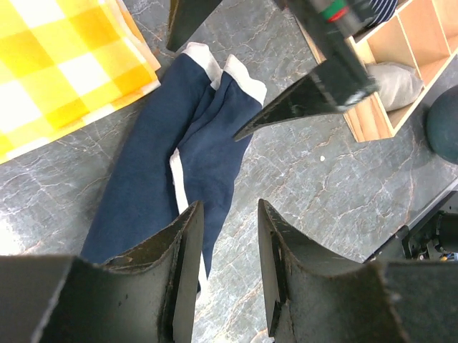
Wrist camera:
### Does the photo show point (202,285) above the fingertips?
no

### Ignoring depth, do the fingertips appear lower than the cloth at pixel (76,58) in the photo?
yes

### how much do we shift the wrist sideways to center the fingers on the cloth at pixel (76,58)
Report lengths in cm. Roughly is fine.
11 to the left

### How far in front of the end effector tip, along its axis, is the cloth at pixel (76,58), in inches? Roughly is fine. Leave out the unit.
4

